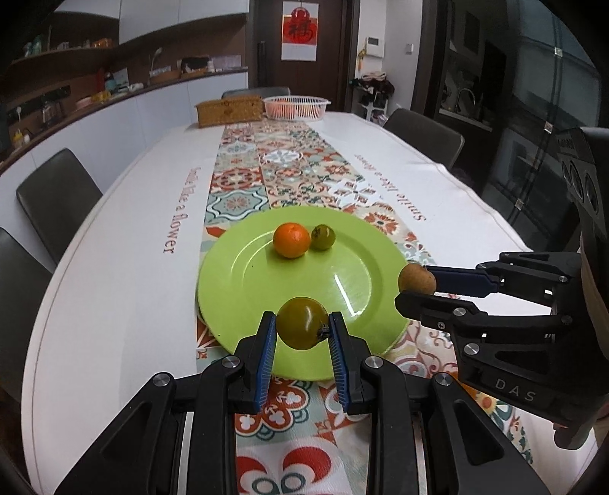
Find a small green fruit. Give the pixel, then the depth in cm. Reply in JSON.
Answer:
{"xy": [322, 236], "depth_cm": 26.0}

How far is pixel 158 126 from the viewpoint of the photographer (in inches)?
53.30

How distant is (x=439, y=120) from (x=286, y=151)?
1821mm

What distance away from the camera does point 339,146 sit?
0.570m

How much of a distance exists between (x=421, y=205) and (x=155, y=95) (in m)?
1.908

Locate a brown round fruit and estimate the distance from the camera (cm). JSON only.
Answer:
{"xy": [417, 279], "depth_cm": 13.5}

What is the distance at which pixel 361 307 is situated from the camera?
0.219 meters

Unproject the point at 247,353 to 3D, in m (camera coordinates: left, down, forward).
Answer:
(0.021, 0.037, 0.085)

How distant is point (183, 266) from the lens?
0.837ft

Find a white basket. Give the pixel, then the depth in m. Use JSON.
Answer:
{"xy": [296, 107], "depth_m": 0.717}

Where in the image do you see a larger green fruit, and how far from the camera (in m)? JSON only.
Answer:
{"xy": [303, 323], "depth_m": 0.108}

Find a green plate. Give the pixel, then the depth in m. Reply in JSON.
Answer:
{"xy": [244, 289], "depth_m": 0.226}

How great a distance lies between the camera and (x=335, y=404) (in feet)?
0.521

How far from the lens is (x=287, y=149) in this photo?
0.528m

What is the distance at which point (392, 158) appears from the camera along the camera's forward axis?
53.4cm

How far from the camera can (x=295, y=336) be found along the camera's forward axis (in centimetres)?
10.7

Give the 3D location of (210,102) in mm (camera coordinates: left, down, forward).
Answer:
(346, -590, 695)

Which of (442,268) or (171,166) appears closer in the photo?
(442,268)

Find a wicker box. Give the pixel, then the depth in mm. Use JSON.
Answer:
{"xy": [229, 110], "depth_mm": 718}

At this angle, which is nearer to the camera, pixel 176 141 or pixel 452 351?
pixel 452 351

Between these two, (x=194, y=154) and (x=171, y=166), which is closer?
(x=171, y=166)

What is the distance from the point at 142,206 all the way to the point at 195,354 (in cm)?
31.6

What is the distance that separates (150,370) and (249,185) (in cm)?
32.9
